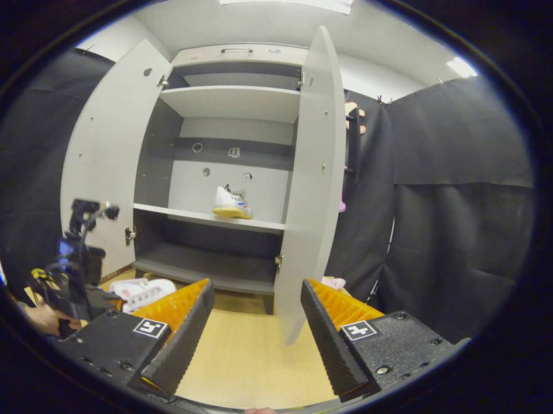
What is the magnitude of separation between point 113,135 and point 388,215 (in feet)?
4.670

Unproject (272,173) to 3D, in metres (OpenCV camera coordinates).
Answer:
(-0.016, -0.155, 0.749)

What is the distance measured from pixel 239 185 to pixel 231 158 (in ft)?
0.446

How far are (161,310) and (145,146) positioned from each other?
602 mm

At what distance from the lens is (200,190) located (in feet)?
2.410

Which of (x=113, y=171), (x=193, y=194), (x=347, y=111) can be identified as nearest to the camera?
(x=113, y=171)

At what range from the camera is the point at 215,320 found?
42.8 cm

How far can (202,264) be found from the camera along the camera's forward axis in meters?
0.571

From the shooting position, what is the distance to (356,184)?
1.059 m

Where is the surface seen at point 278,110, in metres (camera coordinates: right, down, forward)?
(0.018, -0.421, 0.619)

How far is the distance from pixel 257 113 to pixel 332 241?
666 mm

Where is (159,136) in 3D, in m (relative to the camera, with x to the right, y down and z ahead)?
(-0.422, -0.302, 0.530)

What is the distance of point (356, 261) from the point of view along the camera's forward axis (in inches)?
42.85

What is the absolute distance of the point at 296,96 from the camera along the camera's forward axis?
0.494 metres

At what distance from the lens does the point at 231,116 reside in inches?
27.51

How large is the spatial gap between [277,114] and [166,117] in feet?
1.457

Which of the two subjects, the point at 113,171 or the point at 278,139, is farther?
the point at 278,139

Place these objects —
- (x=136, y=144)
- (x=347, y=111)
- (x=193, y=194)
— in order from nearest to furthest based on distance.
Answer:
(x=136, y=144) < (x=193, y=194) < (x=347, y=111)

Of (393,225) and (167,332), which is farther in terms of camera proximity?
(393,225)

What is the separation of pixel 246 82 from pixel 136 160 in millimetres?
580

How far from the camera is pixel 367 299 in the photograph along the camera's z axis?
1.108 meters

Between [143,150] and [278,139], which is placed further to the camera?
[278,139]

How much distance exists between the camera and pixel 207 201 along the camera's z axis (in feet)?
2.433
